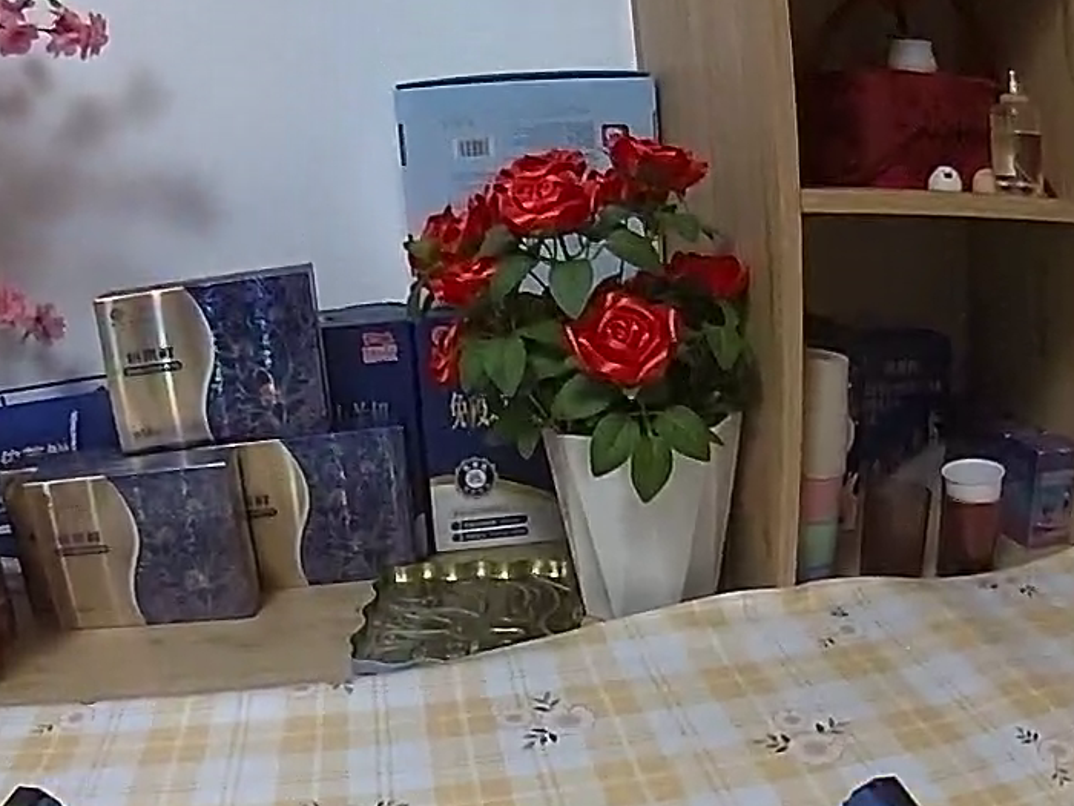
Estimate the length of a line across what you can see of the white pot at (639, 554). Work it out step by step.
Actual span ≈ 14.3 cm
Edge pixels: (564, 527), (728, 511)
Apparent span = √((728 − 564)² + (527 − 511)²) = 165 px
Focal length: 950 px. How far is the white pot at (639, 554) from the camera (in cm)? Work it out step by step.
Distance from the camera = focal length × actual span / apparent span = 950 × 14.3 / 165 = 82.3 cm
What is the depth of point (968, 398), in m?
1.06
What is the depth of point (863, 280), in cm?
102.7
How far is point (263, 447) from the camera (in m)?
0.92
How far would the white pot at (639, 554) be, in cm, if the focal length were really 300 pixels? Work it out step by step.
Distance from the camera = focal length × actual span / apparent span = 300 × 14.3 / 165 = 26.0 cm
